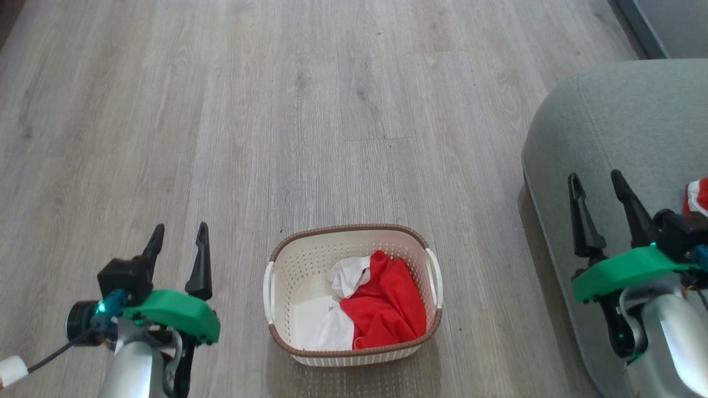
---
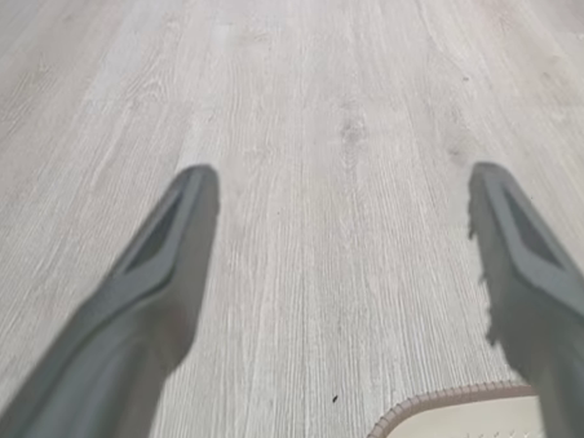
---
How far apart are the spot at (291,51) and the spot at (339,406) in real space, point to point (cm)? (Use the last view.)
Around 77.6 cm

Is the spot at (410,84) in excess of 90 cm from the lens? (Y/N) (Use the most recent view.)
Y

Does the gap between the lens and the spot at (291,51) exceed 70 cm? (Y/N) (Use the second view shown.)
Y

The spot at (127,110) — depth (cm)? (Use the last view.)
Around 108.5 cm

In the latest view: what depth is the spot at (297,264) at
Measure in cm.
Around 82.2 cm

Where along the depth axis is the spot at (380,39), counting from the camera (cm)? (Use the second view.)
Around 128.7 cm

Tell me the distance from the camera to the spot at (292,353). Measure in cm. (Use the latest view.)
Around 72.9 cm

